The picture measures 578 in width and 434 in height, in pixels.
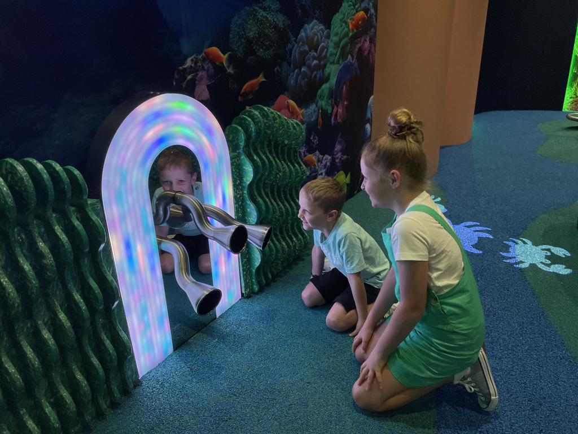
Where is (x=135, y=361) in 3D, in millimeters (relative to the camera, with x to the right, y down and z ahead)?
(-541, 509, 1620)

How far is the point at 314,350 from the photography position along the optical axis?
1.80 m

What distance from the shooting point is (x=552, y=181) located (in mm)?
3789

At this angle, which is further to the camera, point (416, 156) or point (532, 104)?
point (532, 104)

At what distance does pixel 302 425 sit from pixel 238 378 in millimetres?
313

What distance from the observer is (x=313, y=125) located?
2.93 metres

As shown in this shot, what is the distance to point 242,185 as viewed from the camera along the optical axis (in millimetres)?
2041

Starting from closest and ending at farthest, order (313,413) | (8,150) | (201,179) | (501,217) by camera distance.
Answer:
(8,150), (313,413), (201,179), (501,217)

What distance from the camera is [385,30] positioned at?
3.46 m

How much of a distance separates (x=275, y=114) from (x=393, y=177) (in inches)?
36.3

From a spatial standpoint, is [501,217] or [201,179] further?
[501,217]

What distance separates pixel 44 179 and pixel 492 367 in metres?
1.61

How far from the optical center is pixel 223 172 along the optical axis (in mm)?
1906

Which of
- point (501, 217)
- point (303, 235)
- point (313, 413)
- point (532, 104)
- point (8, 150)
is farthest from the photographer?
point (532, 104)

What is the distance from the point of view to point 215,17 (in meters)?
1.90

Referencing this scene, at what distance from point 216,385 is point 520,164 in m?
3.78

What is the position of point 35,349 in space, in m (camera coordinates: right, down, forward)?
(-0.69, 0.36, 1.25)

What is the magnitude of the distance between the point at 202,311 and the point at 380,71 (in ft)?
9.16

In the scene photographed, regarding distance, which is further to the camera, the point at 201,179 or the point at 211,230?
the point at 201,179

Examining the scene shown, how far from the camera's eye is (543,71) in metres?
7.07

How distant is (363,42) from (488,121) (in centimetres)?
385

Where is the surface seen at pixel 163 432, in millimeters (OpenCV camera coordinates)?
(-396, 677, 1448)

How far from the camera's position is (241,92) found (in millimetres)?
2152
